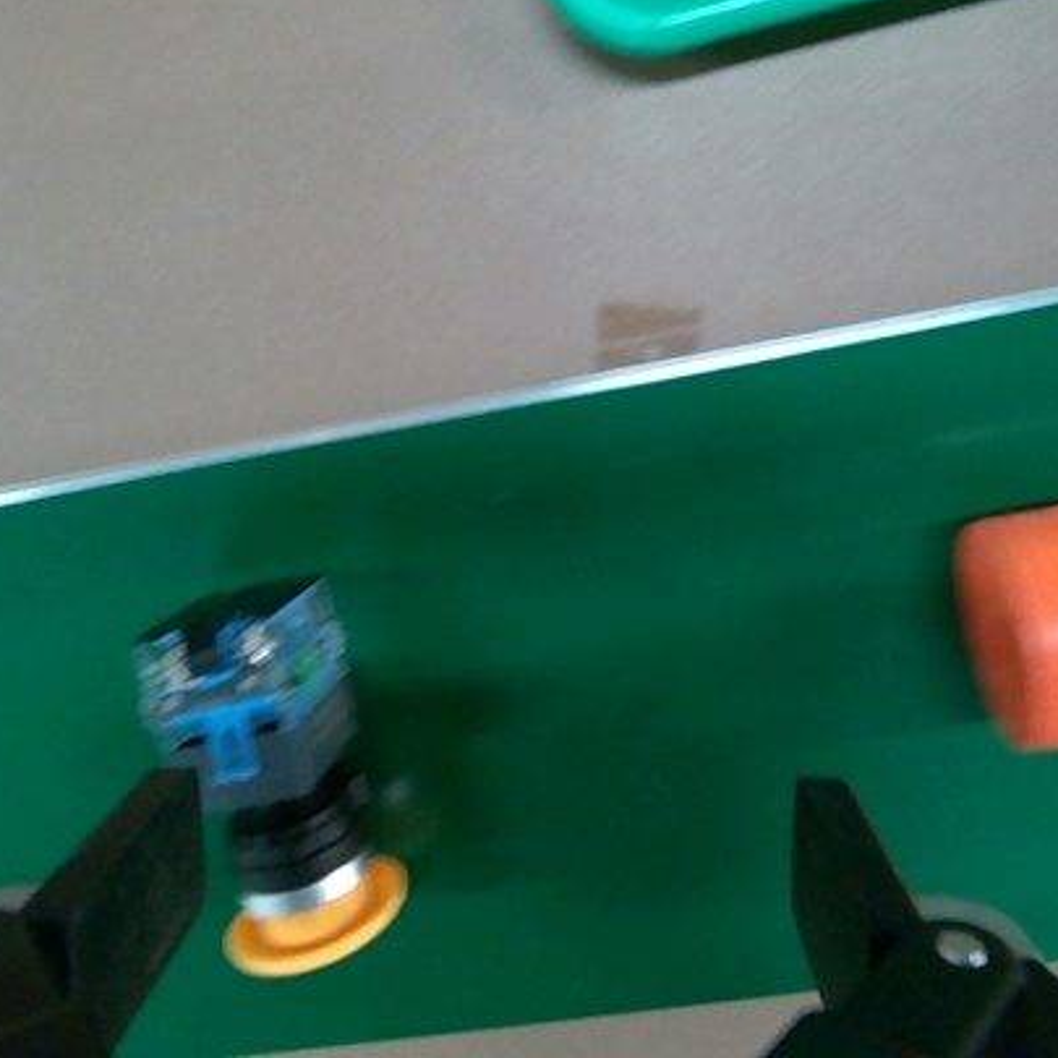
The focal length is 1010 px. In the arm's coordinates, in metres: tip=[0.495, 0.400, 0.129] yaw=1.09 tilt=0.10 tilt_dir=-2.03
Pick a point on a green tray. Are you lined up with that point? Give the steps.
Green tray: at (638, 599)
Going straight down, the gripper lands at: (551, 669)
Offset right in the image ≈ 0.019 m
Offset up in the image ≈ 0.017 m
Image right, in the arm's axes = (cos(yaw), sin(yaw)) = (cos(1.09), sin(1.09)) = (0.462, 0.887)
Image up, in the arm's axes = (-sin(yaw), cos(yaw)) = (-0.887, 0.462)
Move = offset right × image right + offset up × image up = 0.019 × (0.462, 0.887) + 0.017 × (-0.887, 0.462) = (-0.006, 0.025) m
New position = tip + move = (0.495, 0.400) + (-0.006, 0.025) = (0.489, 0.425) m
Length of the move = √((-0.006)² + 0.025²) = 0.026 m
Lined up (within 0.02 m)? 0.026 ≥ 0.02, so no
